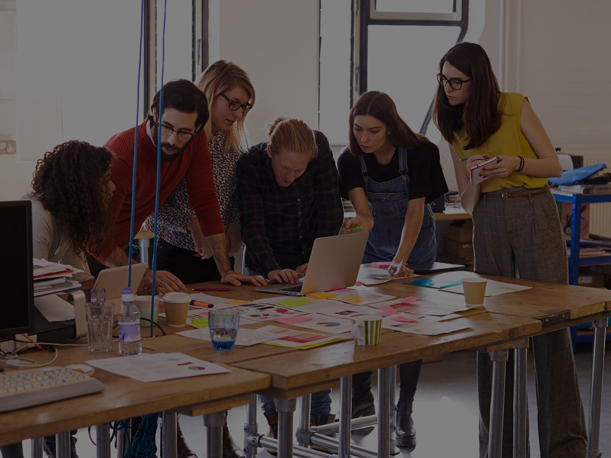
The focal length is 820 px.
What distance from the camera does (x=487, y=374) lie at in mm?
2788

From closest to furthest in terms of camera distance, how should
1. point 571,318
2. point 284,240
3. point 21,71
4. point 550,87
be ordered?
point 571,318, point 284,240, point 21,71, point 550,87

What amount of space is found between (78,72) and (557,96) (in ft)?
10.2

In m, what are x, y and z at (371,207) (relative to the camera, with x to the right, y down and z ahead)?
(0.26, -0.08, 3.25)

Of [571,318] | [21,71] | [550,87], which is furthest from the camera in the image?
[550,87]

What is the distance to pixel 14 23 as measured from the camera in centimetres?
462

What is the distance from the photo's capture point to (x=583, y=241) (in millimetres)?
4805

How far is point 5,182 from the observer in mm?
4695

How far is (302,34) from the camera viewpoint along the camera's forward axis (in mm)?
5137

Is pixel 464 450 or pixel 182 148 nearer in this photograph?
pixel 182 148

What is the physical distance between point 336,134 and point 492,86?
284cm

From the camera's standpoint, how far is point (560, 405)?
2731 millimetres

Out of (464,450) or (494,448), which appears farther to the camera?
(464,450)

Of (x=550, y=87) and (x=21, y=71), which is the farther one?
(x=550, y=87)

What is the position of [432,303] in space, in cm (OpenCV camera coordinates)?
(38, 22, 244)

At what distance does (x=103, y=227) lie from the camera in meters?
2.35

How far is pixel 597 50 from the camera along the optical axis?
5.55 meters

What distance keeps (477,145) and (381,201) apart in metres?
0.49

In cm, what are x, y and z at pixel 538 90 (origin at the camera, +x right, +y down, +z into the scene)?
(155, -92, 548)

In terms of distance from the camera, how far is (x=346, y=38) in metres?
5.54

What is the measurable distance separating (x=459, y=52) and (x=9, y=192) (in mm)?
2972

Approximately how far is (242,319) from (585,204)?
3.26 m

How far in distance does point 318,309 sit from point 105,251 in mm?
679
